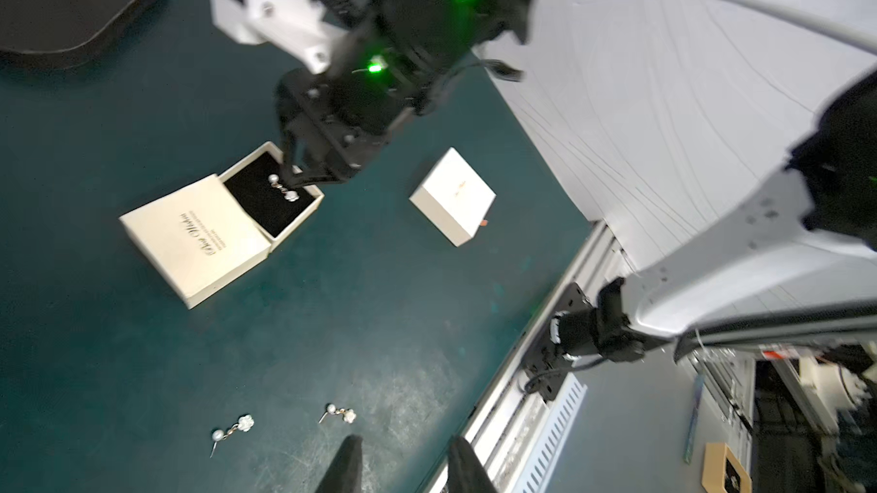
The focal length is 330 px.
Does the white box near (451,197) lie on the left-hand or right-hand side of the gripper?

right

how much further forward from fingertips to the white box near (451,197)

roughly 35.9 cm

